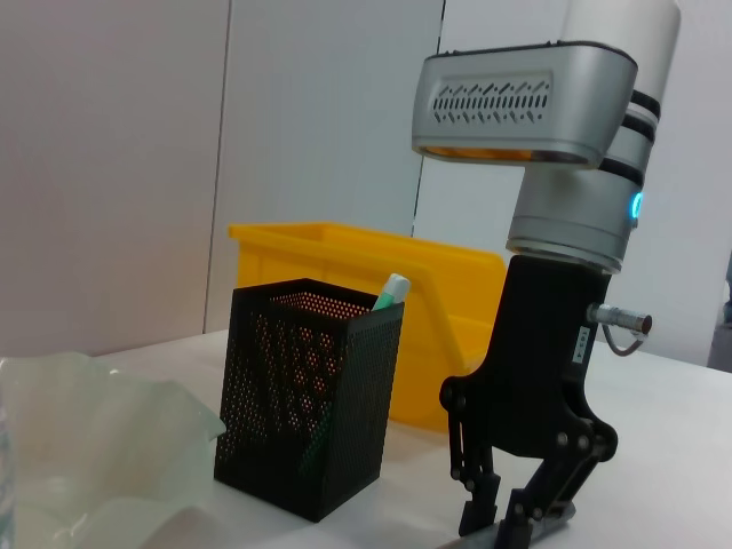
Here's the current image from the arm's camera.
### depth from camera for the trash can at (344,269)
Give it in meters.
about 0.513 m

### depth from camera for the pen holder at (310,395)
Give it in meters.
about 0.359 m

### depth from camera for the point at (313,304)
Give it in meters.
about 0.434 m

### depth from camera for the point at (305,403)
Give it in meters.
about 0.360 m

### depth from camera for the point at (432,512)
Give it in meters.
about 0.391 m

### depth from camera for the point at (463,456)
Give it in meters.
about 0.356 m

